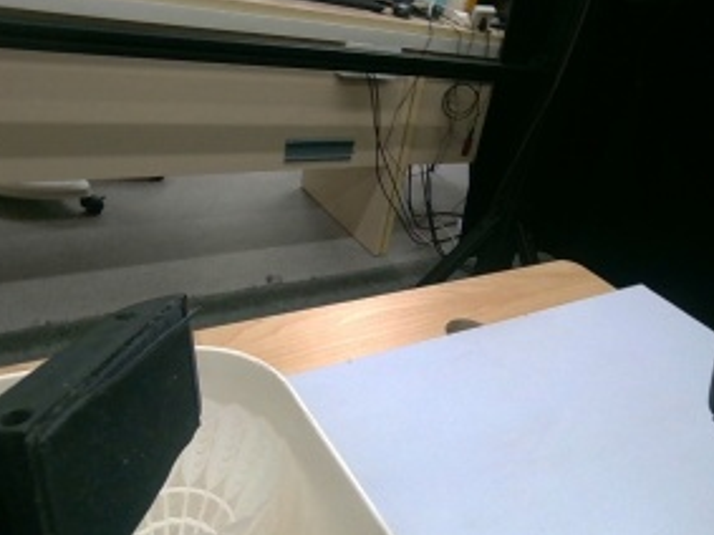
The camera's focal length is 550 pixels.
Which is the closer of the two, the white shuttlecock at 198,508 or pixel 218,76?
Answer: The white shuttlecock at 198,508.
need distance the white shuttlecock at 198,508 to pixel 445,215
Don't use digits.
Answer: Six feet.
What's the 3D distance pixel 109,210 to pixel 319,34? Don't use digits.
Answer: Three feet.
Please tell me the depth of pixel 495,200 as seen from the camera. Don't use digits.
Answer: Five feet.
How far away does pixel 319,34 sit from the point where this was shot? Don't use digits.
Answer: Four feet.
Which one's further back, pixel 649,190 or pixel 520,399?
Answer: Pixel 649,190.
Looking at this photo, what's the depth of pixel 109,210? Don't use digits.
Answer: Six feet.
